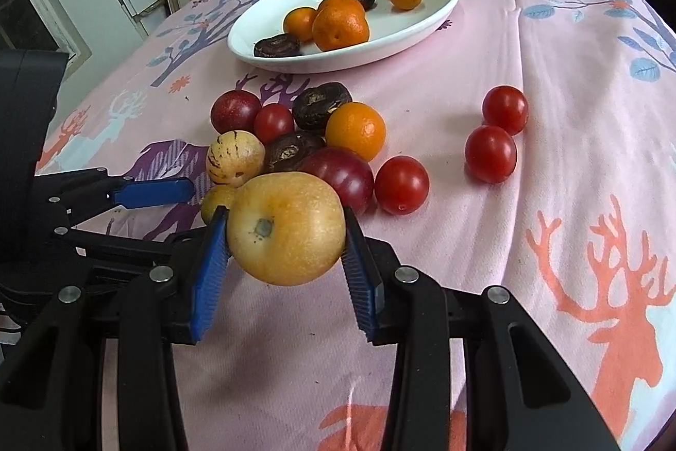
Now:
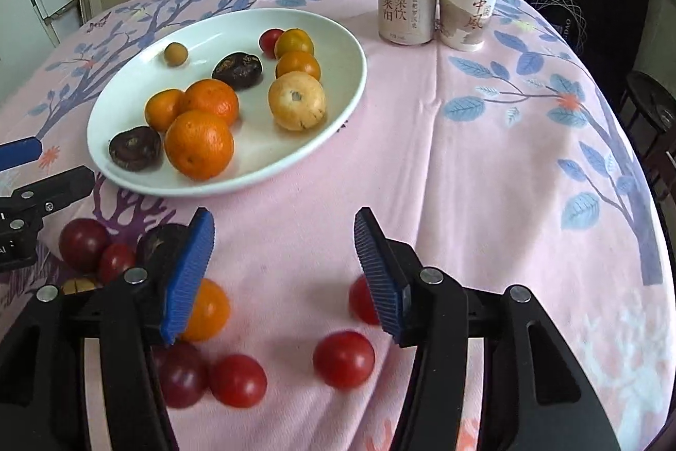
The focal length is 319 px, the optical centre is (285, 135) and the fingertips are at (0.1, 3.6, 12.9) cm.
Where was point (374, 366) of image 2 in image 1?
[517, 163]
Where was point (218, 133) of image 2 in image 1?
[357, 19]
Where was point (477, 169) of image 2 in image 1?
[557, 45]
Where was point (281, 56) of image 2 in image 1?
out of view
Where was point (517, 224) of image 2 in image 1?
[596, 74]
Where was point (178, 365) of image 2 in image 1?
[341, 167]
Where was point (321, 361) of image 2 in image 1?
[472, 154]
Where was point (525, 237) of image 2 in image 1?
[605, 80]
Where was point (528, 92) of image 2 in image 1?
[587, 1]
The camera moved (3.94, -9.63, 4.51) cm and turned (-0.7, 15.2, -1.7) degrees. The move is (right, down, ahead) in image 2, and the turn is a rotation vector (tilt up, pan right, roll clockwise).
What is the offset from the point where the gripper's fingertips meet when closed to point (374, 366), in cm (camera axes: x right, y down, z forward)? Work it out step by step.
In image 1: (517, 163)
Lens distortion: too large to triangulate
Estimated depth ≈ 11.5 cm
Right of the camera ≈ 4.1 cm
Down from the camera ≈ 10.7 cm
Offset = (right, down, depth) − fingertips = (4.1, 10.7, 11.5) − (0.1, 3.6, 12.9) = (4.0, 7.1, -1.4) cm
Between the fingers? no
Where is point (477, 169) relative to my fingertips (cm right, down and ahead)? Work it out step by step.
In image 1: (557, 45)
Lens distortion: too large to triangulate
Estimated depth ≈ 19.3 cm
Right of the camera ≈ 13.5 cm
Down from the camera ≈ 2.4 cm
Offset = (right, down, depth) − fingertips = (13.5, 2.4, 19.3) − (0.1, 3.6, 12.9) = (13.4, -1.2, 6.4) cm
Between the fingers? no
